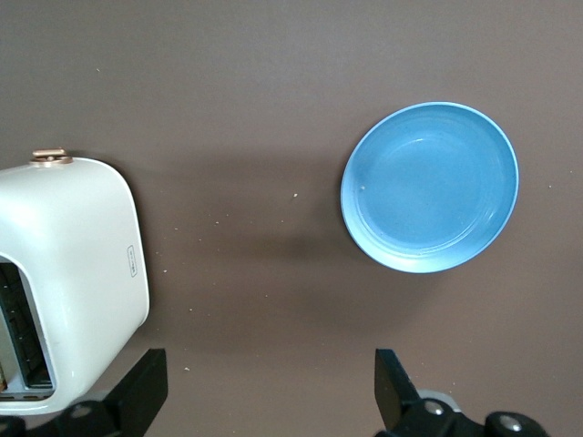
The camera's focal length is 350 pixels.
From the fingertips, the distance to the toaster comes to two hundred thirty-four millimetres.
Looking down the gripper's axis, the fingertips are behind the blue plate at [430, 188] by two hundred fifty-nine millimetres.
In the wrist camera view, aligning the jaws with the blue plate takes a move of one hundred seventy millimetres to the right and seventy-nine millimetres up.
